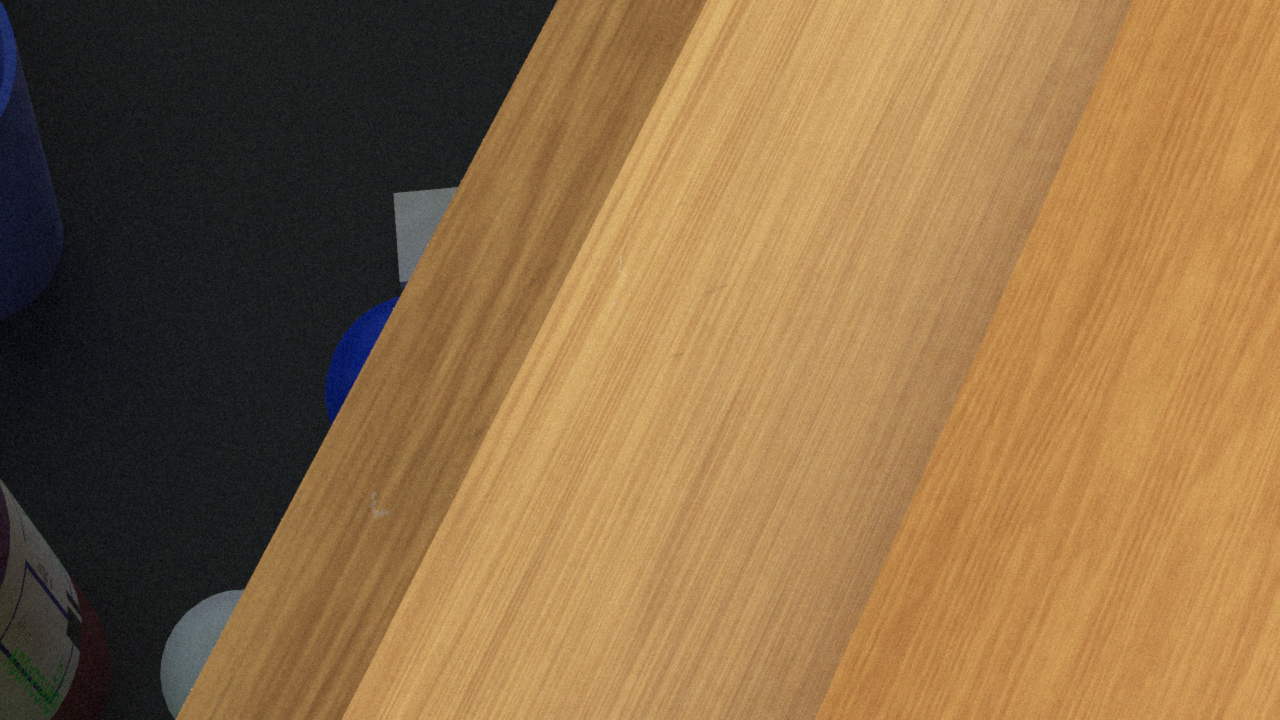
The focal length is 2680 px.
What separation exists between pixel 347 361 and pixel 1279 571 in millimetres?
798

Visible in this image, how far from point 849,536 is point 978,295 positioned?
213 mm

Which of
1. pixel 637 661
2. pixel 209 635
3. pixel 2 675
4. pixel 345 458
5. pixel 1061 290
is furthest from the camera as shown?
pixel 1061 290

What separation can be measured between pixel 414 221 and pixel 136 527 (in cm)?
12.1

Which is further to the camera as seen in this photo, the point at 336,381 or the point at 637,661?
the point at 336,381

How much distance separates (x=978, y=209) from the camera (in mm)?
1056

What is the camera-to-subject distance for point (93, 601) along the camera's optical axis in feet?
2.529

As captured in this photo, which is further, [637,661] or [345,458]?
[637,661]

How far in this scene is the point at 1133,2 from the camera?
1.541 metres

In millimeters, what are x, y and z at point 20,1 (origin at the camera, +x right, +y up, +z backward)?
(-195, 113, -843)

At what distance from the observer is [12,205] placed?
2.440 ft

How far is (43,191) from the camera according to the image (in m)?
0.769

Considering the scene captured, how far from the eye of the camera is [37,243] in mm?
780

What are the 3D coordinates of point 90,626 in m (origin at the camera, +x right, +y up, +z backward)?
(-0.152, -0.074, -0.741)

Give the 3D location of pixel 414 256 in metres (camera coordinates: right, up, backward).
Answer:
(-0.066, 0.030, -0.790)

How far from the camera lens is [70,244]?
0.812 metres

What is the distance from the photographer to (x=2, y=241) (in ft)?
2.476

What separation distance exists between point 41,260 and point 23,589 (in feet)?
0.513

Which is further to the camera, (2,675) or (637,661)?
(2,675)

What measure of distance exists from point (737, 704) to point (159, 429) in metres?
0.236

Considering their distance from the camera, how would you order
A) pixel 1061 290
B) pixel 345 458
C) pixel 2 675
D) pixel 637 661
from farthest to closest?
pixel 1061 290
pixel 2 675
pixel 637 661
pixel 345 458

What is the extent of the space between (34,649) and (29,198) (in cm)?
14.1

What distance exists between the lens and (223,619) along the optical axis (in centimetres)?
72.4
